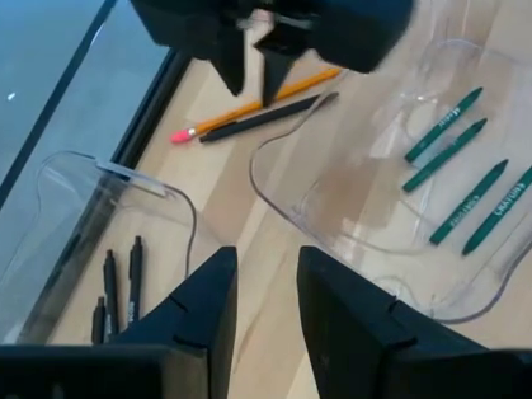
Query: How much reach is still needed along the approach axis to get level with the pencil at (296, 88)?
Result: 337 mm.
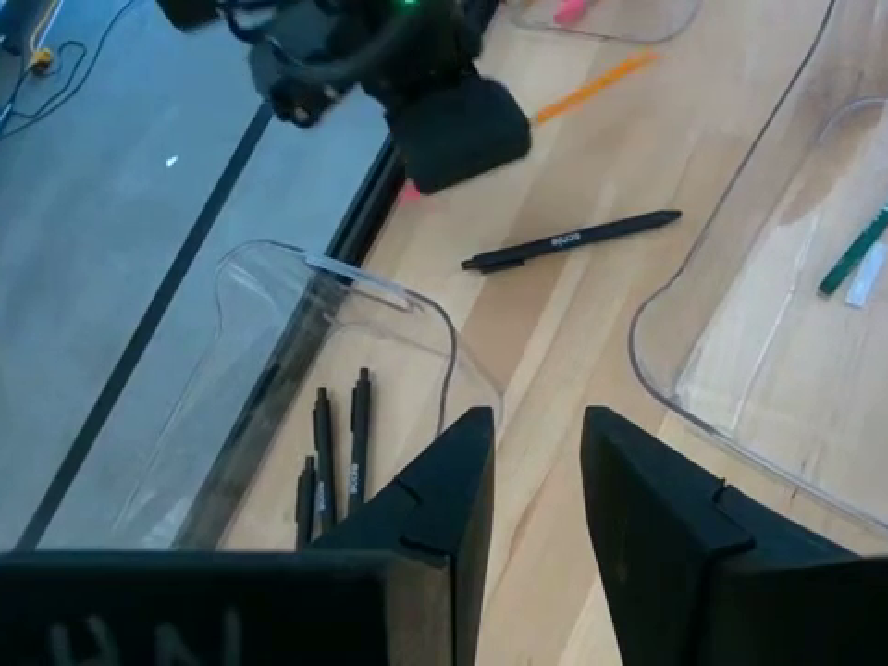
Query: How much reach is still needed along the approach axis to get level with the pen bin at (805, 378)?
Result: 201 mm.
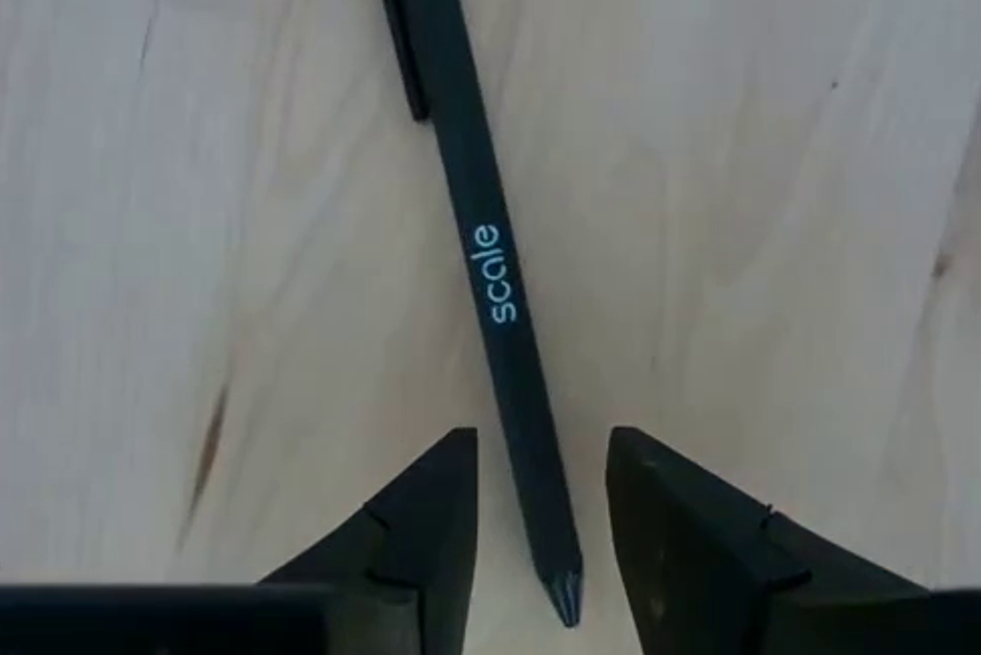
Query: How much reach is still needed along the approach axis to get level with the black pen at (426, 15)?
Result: 37 mm.
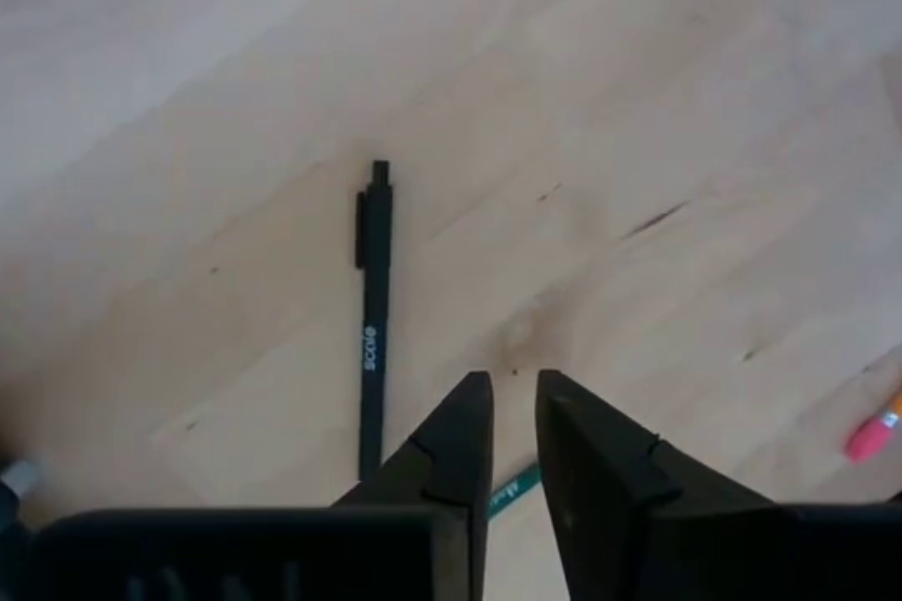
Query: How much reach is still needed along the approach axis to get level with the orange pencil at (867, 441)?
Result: 152 mm.
